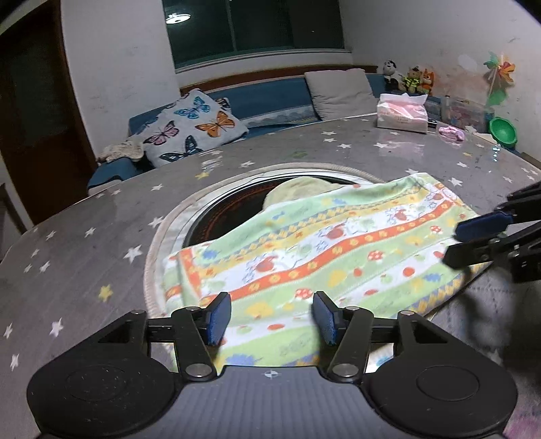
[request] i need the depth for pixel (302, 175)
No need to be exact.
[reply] 14 inches or so.
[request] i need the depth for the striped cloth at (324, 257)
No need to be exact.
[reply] 8 inches or so.
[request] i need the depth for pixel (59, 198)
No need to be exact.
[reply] 60 inches or so.
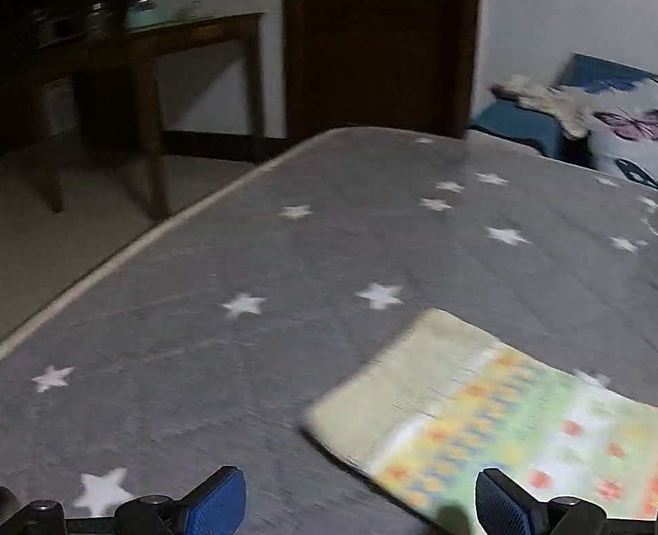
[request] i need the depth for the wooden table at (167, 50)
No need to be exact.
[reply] 69 inches or so.
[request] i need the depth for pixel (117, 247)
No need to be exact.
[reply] 73 inches or so.
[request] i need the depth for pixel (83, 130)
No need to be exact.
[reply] 137 inches or so.
